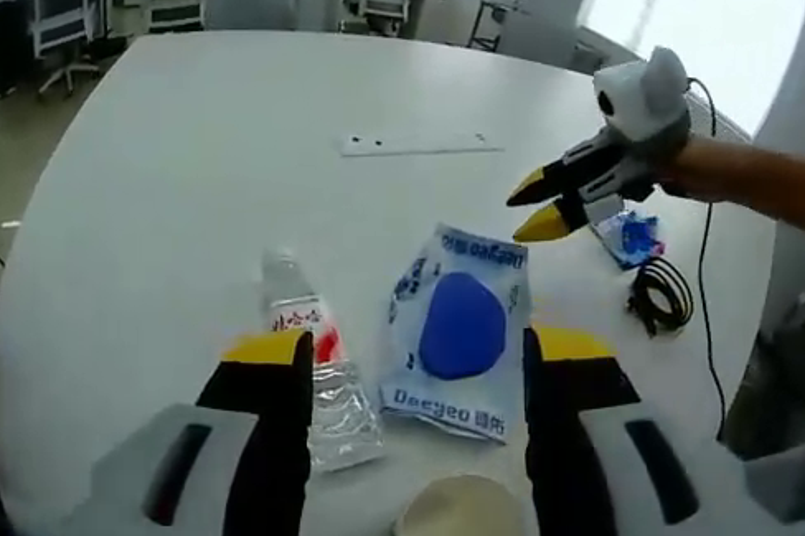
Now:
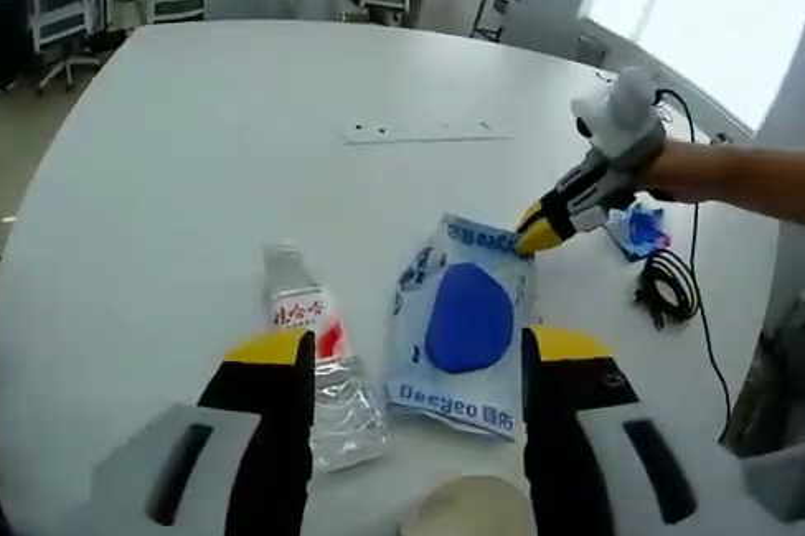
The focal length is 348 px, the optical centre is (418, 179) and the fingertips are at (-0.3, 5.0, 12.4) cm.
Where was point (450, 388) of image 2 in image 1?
[443, 394]
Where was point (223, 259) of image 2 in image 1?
[222, 268]
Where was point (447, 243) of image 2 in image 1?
[441, 253]
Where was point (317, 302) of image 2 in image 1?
[314, 311]
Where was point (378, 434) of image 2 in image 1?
[373, 437]
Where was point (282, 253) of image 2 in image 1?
[281, 262]
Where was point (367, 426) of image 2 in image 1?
[361, 429]
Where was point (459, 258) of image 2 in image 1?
[453, 267]
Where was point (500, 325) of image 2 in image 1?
[493, 333]
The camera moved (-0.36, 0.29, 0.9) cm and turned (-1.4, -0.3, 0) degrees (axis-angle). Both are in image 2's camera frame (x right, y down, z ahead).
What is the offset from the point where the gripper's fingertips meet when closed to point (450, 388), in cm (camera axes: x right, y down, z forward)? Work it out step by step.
Same point in image 1: (443, 394)
Lens distortion: too large to triangulate
Estimated depth ~ 22.1 cm
Right of the camera ~ 2.3 cm
Down from the camera ~ 15.4 cm
Offset = (right, down, depth) - fingertips = (2.3, 15.4, 22.1) - (-0.3, 5.0, 12.4) = (2.6, 10.4, 9.7) cm
Is that point where the fingertips would close? no
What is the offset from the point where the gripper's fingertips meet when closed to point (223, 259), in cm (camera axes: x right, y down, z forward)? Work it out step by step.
Same point in image 1: (222, 268)
Lens distortion: too large to triangulate
Estimated depth ~ 26.1 cm
Right of the camera ~ -16.9 cm
Down from the camera ~ 6.9 cm
Offset = (right, down, depth) - fingertips = (-16.9, 6.9, 26.1) - (-0.3, 5.0, 12.4) = (-16.6, 1.9, 13.7) cm
Is that point where the fingertips would close? no
